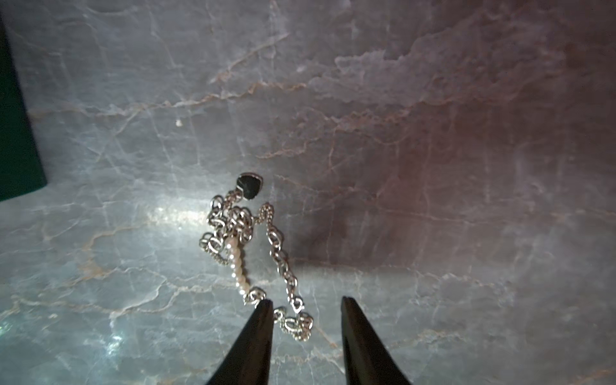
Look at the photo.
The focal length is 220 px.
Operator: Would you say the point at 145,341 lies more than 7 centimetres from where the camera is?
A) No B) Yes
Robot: B) Yes
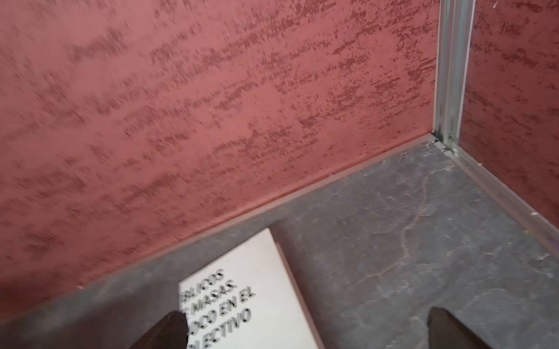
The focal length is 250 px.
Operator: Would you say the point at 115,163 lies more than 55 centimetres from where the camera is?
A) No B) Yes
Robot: A) No
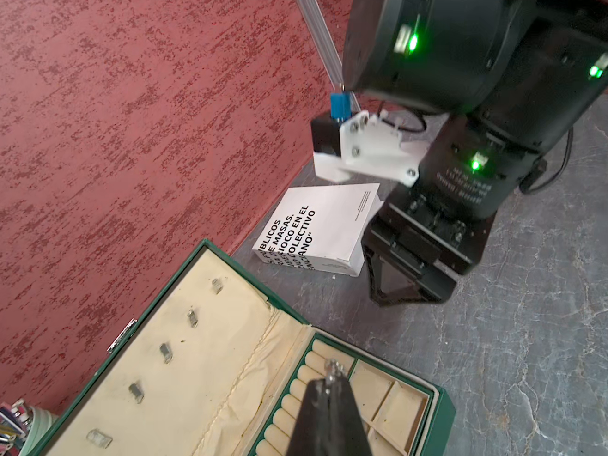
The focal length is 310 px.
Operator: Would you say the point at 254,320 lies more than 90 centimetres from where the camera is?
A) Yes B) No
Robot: B) No
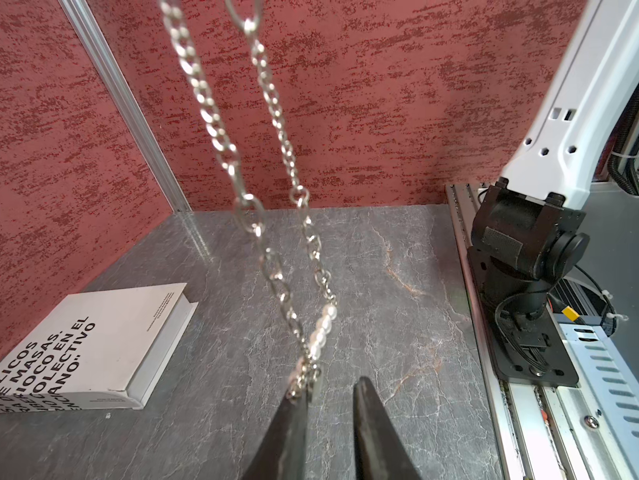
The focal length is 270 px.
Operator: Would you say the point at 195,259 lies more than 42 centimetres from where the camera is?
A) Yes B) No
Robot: A) Yes
